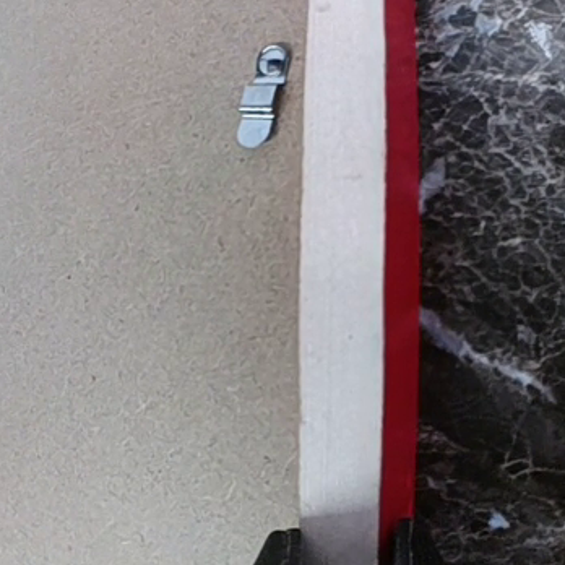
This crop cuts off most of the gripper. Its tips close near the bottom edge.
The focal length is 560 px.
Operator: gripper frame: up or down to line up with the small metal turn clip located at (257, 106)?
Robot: Up.
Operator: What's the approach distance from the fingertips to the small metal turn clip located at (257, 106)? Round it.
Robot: 6 cm.
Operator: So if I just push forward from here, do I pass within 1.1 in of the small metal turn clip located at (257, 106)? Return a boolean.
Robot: False
